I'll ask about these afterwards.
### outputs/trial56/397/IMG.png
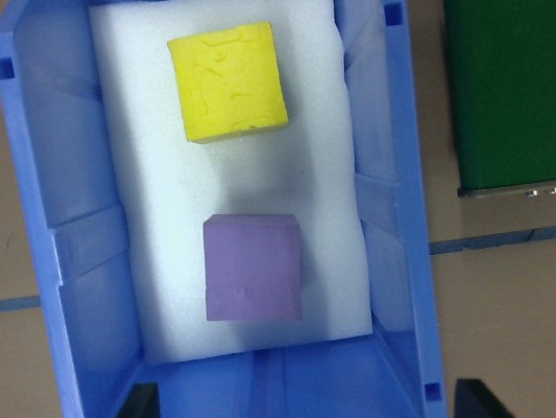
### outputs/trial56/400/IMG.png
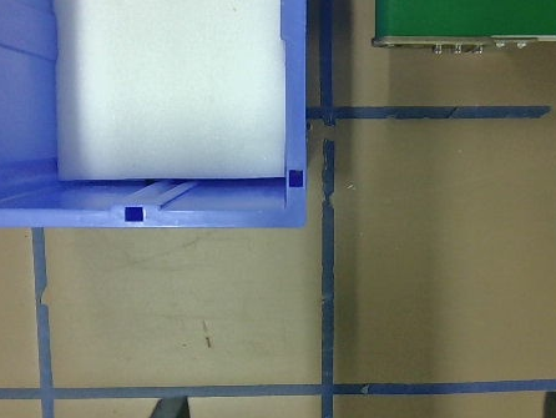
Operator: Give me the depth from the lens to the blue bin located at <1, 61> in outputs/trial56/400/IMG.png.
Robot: About 369 mm.
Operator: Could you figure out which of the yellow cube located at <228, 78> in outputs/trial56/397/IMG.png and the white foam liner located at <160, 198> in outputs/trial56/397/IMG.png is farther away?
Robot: The white foam liner.
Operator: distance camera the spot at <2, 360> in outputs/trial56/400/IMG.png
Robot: About 509 mm.
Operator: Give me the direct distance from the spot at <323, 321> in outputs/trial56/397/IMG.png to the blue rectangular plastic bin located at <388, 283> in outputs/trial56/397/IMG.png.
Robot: About 81 mm.
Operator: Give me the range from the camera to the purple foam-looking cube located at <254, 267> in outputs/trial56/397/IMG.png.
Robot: About 288 mm.
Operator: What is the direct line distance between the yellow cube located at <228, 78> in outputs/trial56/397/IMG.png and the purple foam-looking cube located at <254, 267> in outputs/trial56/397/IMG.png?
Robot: About 111 mm.
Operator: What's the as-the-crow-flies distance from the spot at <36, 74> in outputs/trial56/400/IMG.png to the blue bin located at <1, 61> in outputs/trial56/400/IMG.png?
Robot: About 42 mm.
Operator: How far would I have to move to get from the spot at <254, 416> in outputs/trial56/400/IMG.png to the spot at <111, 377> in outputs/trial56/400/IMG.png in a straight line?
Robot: About 127 mm.
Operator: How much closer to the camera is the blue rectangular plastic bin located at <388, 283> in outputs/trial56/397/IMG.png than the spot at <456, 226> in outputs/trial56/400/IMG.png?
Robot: 180 mm.
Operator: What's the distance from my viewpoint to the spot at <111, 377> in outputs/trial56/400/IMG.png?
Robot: About 506 mm.
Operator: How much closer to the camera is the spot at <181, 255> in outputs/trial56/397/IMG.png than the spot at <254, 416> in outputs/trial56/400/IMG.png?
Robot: 157 mm.
